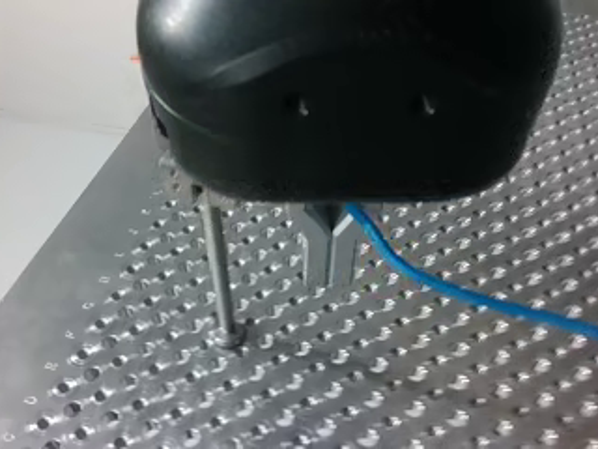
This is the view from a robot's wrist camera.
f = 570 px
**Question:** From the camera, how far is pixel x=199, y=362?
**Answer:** 294 millimeters.

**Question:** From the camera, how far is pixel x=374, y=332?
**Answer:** 310 millimeters.

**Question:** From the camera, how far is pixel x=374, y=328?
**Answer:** 312 millimeters.

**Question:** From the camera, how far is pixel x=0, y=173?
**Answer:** 1478 millimeters.

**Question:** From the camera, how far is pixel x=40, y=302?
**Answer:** 319 millimeters.

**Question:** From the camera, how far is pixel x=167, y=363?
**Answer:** 293 millimeters.

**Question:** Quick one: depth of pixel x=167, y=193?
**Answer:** 389 millimeters.

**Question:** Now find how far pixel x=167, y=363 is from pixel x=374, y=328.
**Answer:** 113 millimeters.

